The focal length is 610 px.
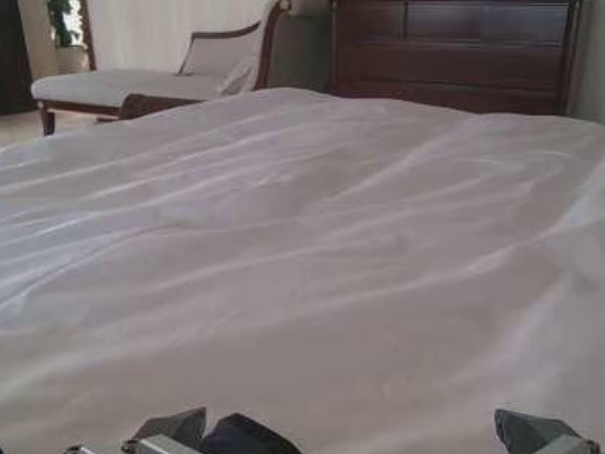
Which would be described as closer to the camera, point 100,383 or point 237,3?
point 100,383

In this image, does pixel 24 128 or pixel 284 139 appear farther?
pixel 24 128

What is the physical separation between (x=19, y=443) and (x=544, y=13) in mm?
2653

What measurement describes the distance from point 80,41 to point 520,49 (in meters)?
3.825

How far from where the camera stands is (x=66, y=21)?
510.6 cm

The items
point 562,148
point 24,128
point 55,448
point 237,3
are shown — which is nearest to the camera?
point 55,448

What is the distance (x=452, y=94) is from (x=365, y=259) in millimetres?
2374

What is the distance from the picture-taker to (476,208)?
28.41 inches

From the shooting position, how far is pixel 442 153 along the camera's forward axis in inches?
37.84

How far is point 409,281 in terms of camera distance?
540mm

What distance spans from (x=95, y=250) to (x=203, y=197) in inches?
7.24

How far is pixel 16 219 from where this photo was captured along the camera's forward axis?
70.5cm

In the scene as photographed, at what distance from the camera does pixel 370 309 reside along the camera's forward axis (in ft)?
1.613

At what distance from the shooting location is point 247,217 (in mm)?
698

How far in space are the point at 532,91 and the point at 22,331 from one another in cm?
255.3

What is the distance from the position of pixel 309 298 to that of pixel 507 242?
0.235 meters

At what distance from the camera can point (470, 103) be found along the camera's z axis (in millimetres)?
2752

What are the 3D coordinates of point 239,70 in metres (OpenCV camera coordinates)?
(-0.314, -0.780, 3.169)

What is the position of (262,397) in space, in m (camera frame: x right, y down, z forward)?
(-0.026, 0.111, 0.394)

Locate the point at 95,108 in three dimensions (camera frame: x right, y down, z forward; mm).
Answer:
(-1133, -646, 3466)

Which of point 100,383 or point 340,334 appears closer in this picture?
point 100,383

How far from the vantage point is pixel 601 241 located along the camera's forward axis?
60.3cm

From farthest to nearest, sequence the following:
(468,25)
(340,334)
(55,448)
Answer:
(468,25) > (340,334) > (55,448)
